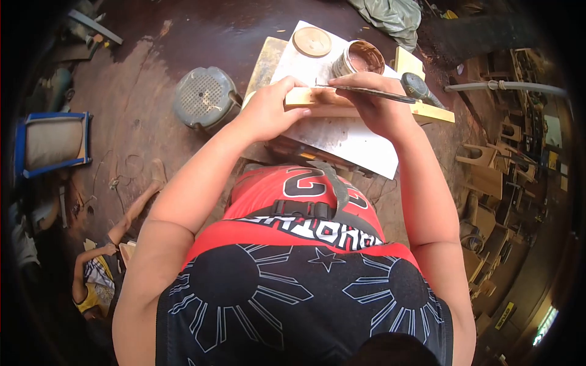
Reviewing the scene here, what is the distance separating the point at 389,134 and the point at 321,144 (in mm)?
290

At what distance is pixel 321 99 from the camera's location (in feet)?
1.04

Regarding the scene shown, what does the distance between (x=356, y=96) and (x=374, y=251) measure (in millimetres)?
209

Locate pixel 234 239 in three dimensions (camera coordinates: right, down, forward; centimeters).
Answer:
(-6.2, 5.0, 17.7)

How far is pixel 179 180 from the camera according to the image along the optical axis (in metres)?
0.27

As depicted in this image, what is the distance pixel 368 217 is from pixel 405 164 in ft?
0.34

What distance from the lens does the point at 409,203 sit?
0.28m

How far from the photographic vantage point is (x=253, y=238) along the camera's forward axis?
0.18m

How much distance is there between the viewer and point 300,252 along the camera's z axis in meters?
0.19

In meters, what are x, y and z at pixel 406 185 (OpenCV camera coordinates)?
(0.188, -0.008, 0.279)

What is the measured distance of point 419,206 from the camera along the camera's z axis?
0.849 feet

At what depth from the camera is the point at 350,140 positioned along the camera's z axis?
1.770 ft

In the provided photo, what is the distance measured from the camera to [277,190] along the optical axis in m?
0.29

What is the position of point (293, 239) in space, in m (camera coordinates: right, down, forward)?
(-0.002, 0.054, 0.201)

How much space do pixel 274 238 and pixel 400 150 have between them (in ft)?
0.74

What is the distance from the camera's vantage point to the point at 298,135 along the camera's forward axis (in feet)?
1.66
